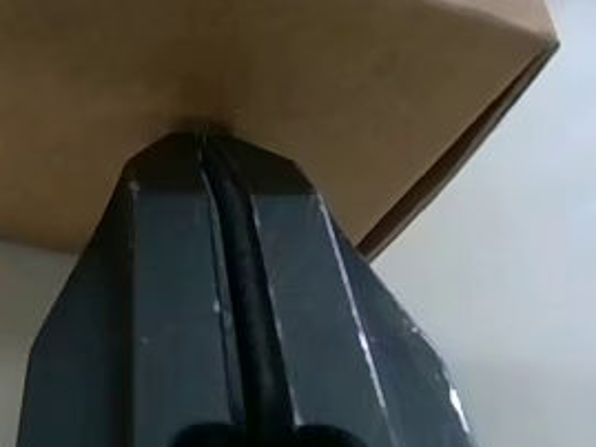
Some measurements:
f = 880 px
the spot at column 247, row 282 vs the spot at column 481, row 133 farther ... the spot at column 481, row 133
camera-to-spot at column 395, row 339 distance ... 68 mm
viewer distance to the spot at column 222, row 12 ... 80 mm
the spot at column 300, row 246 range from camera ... 70 mm
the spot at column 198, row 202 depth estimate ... 74 mm
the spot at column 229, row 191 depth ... 77 mm
